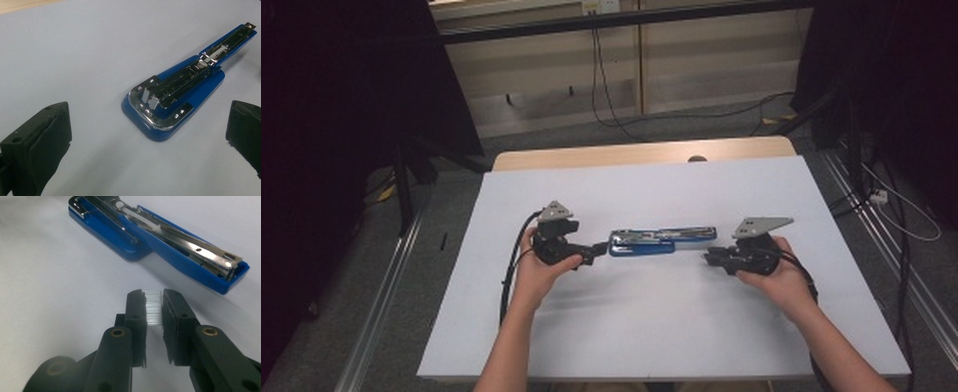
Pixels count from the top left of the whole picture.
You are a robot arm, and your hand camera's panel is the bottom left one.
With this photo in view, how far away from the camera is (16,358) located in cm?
13.0

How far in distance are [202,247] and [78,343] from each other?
0.364ft

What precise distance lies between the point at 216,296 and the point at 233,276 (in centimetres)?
3.3

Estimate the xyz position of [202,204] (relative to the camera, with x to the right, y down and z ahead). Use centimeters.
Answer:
(8.7, -10.8, 21.1)

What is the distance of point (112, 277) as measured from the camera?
0.531ft

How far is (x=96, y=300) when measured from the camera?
14.9 centimetres

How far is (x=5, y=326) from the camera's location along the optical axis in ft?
0.479

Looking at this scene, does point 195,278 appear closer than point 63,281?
Yes

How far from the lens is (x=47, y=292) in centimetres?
16.0

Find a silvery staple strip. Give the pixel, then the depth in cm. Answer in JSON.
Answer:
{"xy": [153, 308], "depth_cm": 9.3}

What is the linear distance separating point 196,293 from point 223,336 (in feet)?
0.268

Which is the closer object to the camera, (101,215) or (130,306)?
(130,306)

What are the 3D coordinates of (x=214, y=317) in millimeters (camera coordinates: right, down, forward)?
(63, 17, 129)

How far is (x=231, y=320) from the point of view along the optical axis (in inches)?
4.96

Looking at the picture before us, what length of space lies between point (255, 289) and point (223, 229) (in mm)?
78

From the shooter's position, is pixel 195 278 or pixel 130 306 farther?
pixel 195 278

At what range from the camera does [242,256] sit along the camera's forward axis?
159 millimetres

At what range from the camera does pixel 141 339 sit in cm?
7.4
